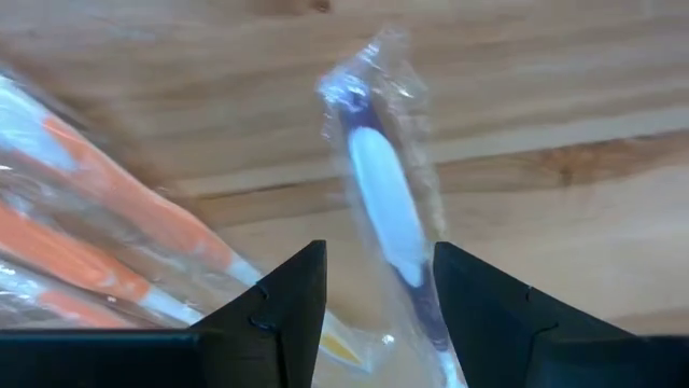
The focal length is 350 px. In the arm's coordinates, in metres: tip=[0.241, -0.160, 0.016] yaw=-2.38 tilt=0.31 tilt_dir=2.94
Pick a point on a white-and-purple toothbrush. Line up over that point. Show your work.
White-and-purple toothbrush: pixel (387, 205)
Spot straight below the gripper: (371, 237)
Gap right in the image ~ 0.005 m
Gap up in the image ~ 0.013 m
Image right, in the arm's axes = (cos(yaw), sin(yaw)) = (cos(-2.38), sin(-2.38)) = (-0.724, -0.690)
Image up, in the arm's axes = (-sin(yaw), cos(yaw)) = (0.690, -0.724)
Move = gap right * image right + gap up * image up = 0.005 * (-0.724, -0.690) + 0.013 * (0.690, -0.724) = (0.005, -0.013) m
New position = tip + move = (0.241, -0.160) + (0.005, -0.013) = (0.246, -0.173) m
Length of the move = sqrt(0.005**2 + (-0.013)**2) = 0.014 m
Lined up before moving (within 0.02 m)? 0.014 < 0.02, so yes
